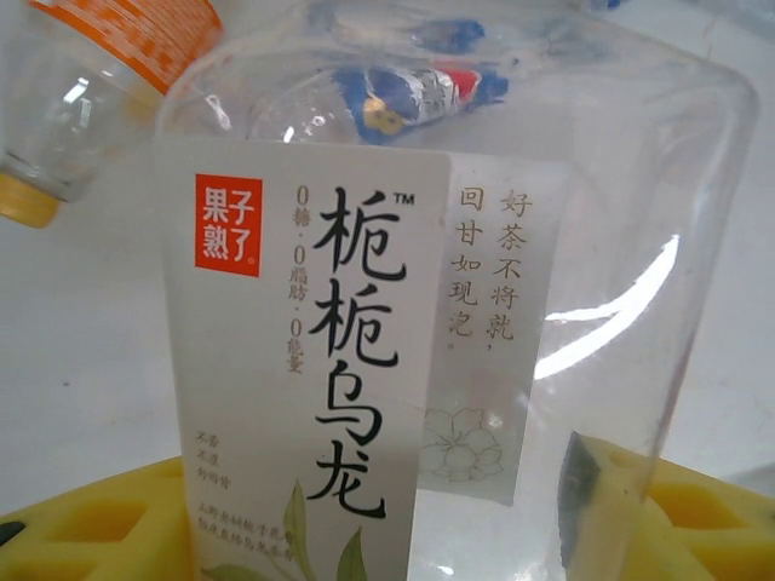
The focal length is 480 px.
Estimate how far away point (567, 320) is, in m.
0.248
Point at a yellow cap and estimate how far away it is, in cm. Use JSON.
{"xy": [26, 205], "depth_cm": 21.2}
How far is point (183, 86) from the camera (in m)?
0.233
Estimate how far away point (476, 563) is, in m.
0.061
